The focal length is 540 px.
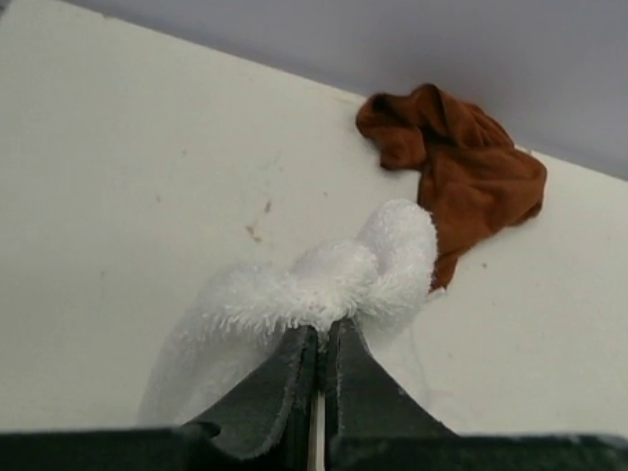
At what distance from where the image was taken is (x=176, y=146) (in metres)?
0.566

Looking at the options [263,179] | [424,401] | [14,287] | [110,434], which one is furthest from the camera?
[263,179]

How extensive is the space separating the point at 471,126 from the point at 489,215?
111 mm

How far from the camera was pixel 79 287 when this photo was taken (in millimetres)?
469

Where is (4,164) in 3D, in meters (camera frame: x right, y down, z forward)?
(-0.278, -0.064, 0.504)

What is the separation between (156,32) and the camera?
0.634m

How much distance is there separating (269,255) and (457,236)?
0.681 ft

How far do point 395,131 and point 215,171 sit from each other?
21.4 cm

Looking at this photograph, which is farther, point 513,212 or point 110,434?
point 513,212

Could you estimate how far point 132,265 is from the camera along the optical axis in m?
0.491

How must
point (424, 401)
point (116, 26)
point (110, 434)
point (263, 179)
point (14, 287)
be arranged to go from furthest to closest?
point (116, 26) > point (263, 179) > point (424, 401) > point (14, 287) > point (110, 434)

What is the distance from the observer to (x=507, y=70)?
2.104 ft

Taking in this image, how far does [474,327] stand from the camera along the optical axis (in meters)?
0.563

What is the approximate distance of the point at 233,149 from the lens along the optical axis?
585mm

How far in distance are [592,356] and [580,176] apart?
274mm

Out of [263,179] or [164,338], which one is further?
[263,179]

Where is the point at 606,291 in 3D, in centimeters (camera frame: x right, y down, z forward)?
(36.8, 7.1, 64.5)

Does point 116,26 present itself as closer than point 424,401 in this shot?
No

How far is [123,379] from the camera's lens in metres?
0.444

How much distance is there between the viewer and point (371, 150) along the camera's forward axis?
25.29 inches

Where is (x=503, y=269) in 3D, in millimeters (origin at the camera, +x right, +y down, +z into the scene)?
(222, 40, 614)

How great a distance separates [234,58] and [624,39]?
0.458 metres

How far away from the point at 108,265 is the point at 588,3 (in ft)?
1.827
